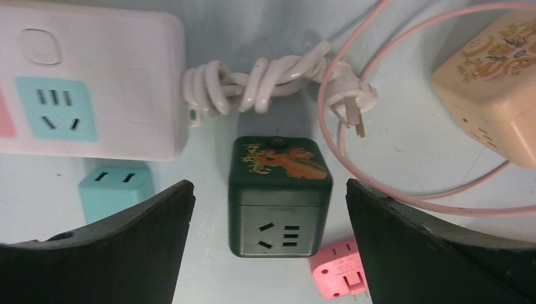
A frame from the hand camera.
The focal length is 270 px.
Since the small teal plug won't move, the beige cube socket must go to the left in the image to meet it.
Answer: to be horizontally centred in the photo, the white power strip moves right.
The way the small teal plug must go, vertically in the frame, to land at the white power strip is up.
